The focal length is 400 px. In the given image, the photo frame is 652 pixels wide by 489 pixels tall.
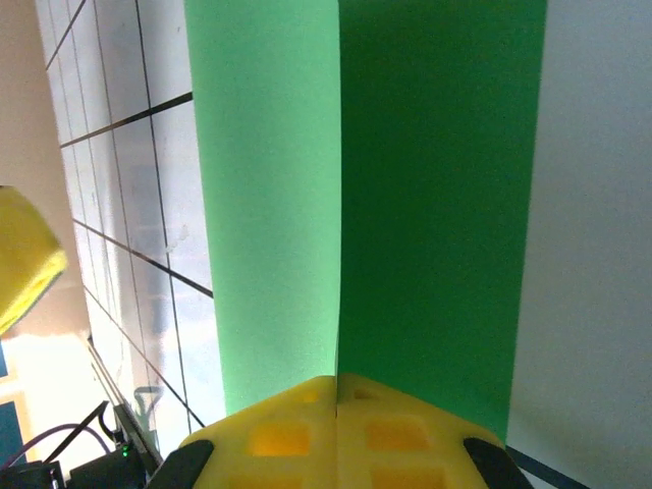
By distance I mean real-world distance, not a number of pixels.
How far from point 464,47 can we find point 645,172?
0.042m

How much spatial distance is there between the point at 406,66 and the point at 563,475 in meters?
0.094

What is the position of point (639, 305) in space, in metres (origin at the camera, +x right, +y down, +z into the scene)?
(0.053, 0.010, 0.068)

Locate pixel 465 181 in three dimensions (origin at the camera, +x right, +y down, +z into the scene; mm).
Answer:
(31, -15, 89)

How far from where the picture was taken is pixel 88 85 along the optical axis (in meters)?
0.361

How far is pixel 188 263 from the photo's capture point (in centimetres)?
23.3

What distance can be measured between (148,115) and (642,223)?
9.97 inches

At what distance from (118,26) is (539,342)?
30.4 centimetres

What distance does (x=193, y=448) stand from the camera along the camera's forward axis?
0.203ft

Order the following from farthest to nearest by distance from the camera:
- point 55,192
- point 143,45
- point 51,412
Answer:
1. point 51,412
2. point 55,192
3. point 143,45

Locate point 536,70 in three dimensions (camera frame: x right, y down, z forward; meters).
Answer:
(0.039, -0.033, 0.074)

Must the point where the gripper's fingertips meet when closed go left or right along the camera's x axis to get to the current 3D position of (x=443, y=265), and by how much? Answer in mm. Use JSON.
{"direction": "right", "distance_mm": 26}

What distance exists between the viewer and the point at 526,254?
8.1 cm

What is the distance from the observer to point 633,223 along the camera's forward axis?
0.066m

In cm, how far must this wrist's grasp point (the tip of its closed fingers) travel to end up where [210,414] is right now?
18.5

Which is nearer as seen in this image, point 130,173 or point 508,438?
point 508,438

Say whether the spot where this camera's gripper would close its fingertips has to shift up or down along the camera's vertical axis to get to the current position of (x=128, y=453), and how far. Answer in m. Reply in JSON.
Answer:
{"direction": "down", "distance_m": 0.185}

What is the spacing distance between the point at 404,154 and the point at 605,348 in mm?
57

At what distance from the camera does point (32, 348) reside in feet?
2.029

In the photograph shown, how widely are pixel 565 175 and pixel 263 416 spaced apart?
0.070 meters

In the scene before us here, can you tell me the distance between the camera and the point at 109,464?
1.355 ft

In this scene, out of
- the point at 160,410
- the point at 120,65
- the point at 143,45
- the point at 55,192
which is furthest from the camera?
the point at 55,192

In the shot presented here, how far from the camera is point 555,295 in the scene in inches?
3.07

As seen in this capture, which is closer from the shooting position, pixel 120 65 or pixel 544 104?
pixel 544 104

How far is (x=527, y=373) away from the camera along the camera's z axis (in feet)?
0.279

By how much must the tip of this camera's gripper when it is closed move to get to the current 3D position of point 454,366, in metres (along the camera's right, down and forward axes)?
(0.030, -0.005, 0.006)

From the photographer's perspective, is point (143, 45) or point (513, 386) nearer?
point (513, 386)
